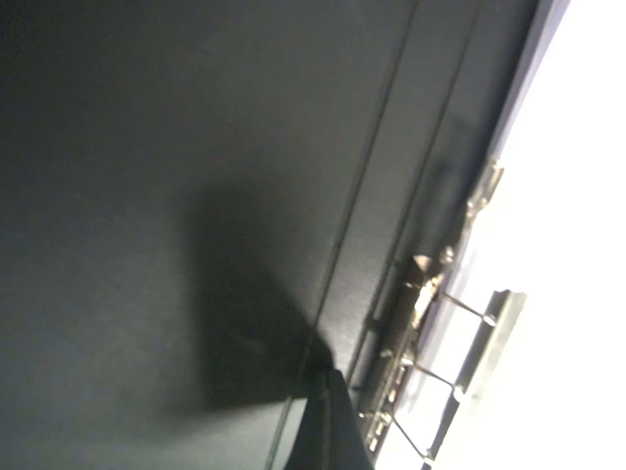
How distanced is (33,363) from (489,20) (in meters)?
0.154

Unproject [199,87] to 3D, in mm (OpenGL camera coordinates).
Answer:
(-27, 33, -65)

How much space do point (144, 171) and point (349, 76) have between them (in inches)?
2.27

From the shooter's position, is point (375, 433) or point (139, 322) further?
point (375, 433)

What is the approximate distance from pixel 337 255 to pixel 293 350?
33mm

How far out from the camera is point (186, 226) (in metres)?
0.071

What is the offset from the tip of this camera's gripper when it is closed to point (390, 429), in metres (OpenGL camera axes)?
(0.025, -0.018, -0.005)

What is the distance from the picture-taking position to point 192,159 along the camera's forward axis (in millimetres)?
68

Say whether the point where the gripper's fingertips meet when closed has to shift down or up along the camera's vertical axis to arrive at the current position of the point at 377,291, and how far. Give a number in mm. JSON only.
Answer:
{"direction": "up", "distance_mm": 33}

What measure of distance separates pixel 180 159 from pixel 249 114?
0.067 ft

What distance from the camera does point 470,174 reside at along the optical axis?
0.087 m

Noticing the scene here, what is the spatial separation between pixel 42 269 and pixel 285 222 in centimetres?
5.9

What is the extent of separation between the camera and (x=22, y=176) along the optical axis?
6.2cm

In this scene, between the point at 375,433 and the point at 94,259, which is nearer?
the point at 94,259

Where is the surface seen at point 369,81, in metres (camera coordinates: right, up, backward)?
(0.016, 0.040, -0.073)

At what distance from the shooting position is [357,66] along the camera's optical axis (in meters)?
0.072

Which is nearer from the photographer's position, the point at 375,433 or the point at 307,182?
the point at 307,182

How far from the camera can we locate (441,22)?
7.4 cm

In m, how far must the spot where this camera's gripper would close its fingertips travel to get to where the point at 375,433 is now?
0.026

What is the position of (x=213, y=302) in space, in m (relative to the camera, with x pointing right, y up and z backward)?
(-0.028, -0.018, -0.077)

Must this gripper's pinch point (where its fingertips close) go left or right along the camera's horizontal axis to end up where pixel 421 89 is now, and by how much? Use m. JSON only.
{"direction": "right", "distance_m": 0.028}

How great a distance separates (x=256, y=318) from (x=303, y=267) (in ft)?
0.067

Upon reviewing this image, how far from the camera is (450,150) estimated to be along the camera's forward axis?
0.274 ft

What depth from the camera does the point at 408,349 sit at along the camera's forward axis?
0.298 ft

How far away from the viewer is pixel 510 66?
0.267 ft
